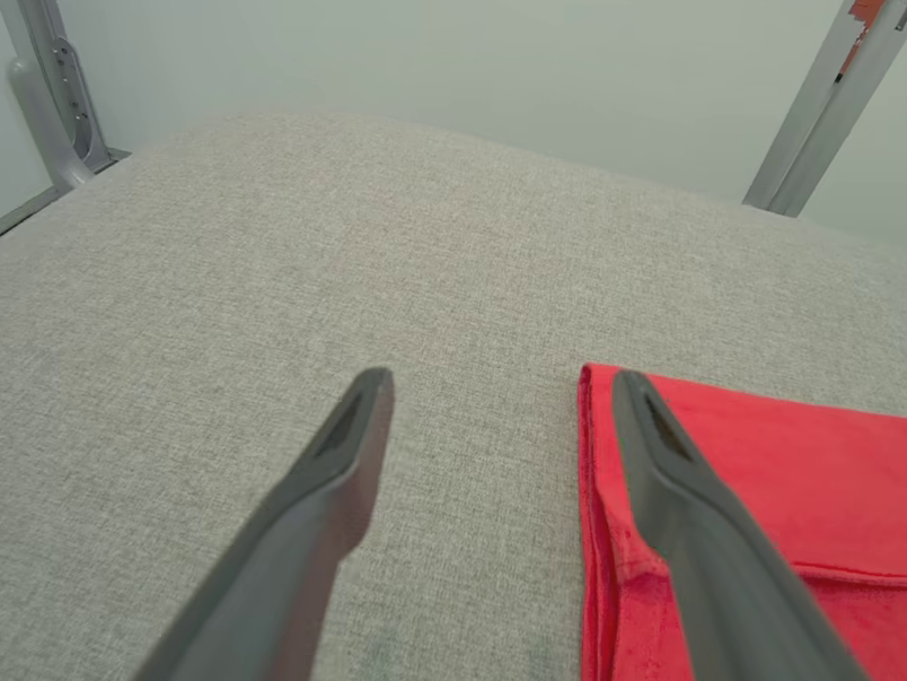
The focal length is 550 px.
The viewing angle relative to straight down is 44 deg.
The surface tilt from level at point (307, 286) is 0 deg.
